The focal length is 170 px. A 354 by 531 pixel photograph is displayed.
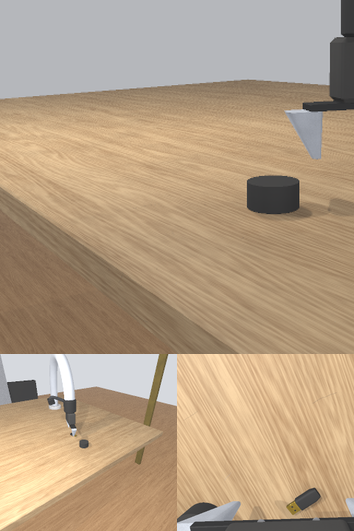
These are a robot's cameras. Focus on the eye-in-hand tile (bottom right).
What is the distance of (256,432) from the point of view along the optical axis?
0.177m

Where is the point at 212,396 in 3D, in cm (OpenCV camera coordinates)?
(-4.6, -4.2, 18.1)

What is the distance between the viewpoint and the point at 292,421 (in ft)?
0.551

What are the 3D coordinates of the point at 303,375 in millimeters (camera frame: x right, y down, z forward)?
(37, -62, 159)

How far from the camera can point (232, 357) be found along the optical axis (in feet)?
0.560

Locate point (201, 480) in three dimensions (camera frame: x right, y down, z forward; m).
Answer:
(-0.063, 0.041, 0.198)

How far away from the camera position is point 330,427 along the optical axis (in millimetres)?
160

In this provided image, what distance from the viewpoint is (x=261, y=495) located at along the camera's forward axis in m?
0.188

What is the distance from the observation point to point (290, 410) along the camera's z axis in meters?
0.167

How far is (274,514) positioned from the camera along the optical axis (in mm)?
189

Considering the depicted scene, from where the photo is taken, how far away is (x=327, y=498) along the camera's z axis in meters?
0.173

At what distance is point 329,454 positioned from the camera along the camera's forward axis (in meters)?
0.165
